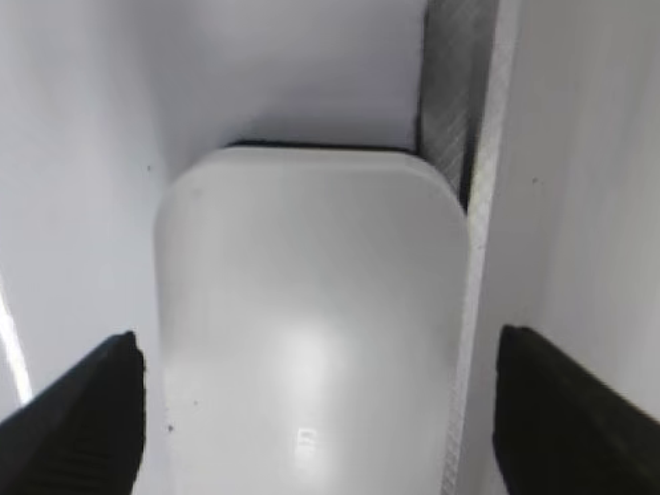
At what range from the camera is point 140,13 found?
0.155 m

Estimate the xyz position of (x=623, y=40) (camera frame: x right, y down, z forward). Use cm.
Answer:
(6.9, -4.9, 15.6)

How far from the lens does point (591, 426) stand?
84 millimetres

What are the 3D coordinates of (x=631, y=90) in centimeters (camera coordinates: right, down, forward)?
(7.4, -3.8, 16.1)

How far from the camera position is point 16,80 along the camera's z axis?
0.164 m

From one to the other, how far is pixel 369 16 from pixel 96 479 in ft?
0.364

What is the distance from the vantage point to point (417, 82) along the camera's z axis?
6.14 inches

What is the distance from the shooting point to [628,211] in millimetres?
177

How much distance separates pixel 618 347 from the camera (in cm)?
19.8

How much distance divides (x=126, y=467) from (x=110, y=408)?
0.014 m

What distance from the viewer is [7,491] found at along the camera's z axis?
73 millimetres

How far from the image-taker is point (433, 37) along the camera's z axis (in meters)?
0.151

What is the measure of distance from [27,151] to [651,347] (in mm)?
186

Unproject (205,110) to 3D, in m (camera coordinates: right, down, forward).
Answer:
(-0.032, -0.035, 0.164)

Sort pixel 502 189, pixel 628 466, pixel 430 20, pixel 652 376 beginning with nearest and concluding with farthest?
pixel 628 466 → pixel 430 20 → pixel 502 189 → pixel 652 376

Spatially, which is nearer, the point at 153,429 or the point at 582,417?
the point at 582,417

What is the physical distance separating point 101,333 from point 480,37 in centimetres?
13.8

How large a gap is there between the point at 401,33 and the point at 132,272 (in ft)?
0.333

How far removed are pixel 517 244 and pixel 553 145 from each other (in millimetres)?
30

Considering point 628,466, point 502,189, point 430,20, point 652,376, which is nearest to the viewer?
point 628,466

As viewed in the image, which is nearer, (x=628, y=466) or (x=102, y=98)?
(x=628, y=466)

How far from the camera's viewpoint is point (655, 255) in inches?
7.19

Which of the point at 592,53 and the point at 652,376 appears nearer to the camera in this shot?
the point at 592,53
